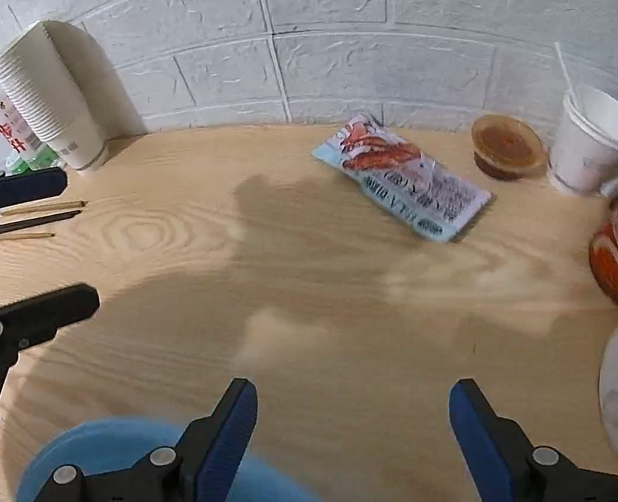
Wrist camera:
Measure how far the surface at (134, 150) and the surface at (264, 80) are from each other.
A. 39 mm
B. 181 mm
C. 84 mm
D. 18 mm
B. 181 mm

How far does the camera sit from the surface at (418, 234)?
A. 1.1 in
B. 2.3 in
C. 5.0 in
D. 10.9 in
D. 10.9 in

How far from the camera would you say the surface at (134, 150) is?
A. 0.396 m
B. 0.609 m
A. 0.396 m

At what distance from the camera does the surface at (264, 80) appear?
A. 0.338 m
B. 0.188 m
A. 0.338 m

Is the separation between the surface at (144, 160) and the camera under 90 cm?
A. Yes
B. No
A. Yes

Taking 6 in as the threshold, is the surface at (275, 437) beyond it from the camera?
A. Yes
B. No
A. Yes

